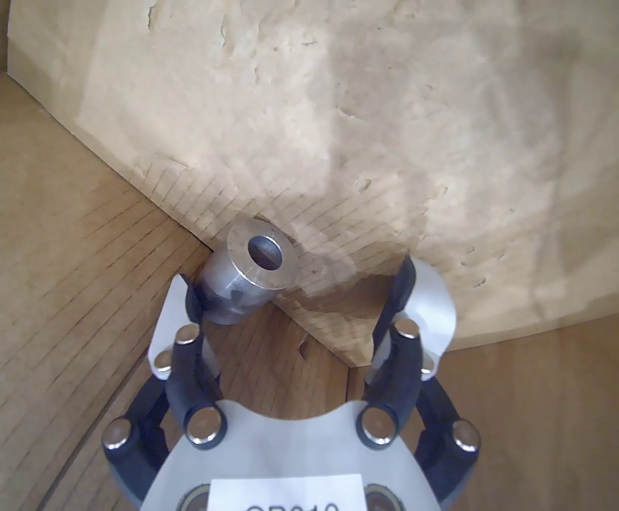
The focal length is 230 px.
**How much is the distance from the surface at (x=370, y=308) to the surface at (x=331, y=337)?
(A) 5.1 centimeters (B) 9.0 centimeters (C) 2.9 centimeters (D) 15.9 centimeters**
(A) 5.1 centimeters

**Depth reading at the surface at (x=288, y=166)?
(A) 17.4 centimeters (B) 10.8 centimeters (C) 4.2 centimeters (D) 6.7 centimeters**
(B) 10.8 centimeters

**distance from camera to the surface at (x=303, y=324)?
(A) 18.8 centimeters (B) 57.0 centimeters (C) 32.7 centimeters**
(A) 18.8 centimeters

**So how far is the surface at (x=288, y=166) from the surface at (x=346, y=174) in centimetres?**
2.7 centimeters.

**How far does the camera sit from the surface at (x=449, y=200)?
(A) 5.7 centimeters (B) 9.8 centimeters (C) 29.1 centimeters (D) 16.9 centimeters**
(B) 9.8 centimeters

